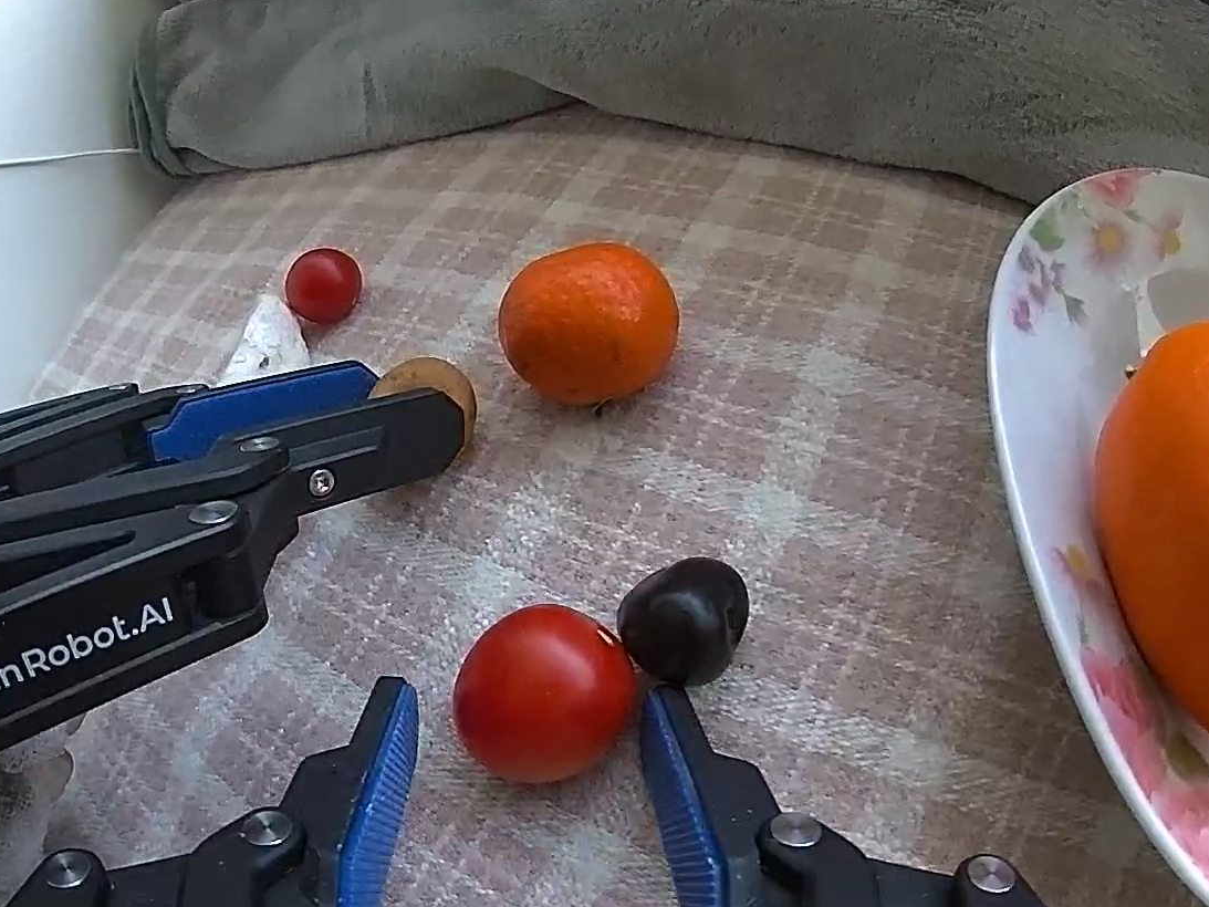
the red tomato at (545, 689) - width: 1 inch.
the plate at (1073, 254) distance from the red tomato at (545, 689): 6 inches.
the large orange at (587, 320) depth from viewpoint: 5 inches.
